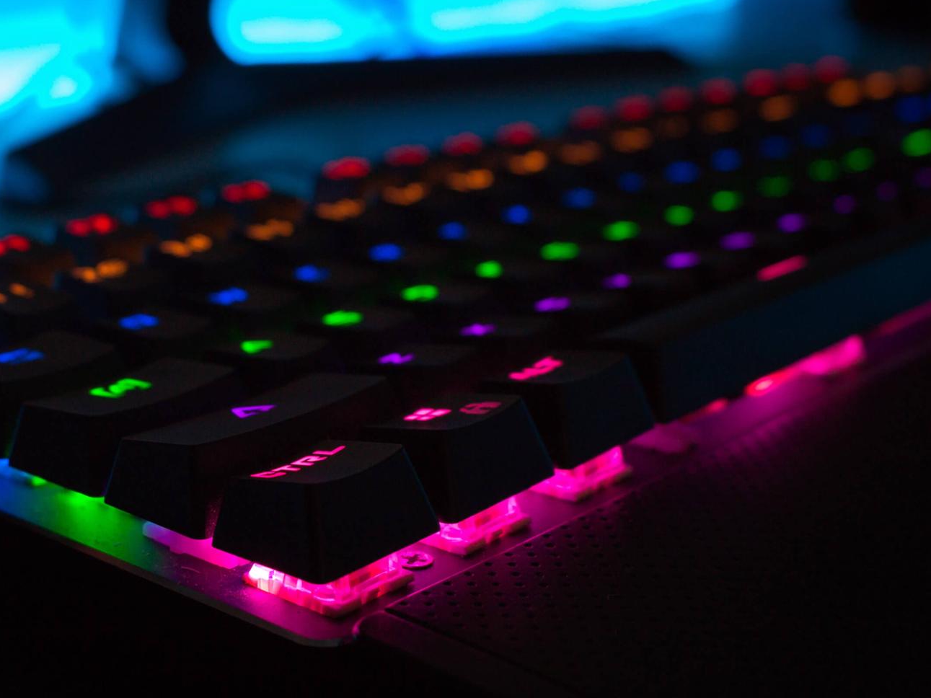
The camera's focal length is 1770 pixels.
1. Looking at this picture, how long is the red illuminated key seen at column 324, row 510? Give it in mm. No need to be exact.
24 millimeters.
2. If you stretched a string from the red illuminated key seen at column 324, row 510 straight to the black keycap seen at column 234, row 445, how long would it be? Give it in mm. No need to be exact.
21 millimeters.
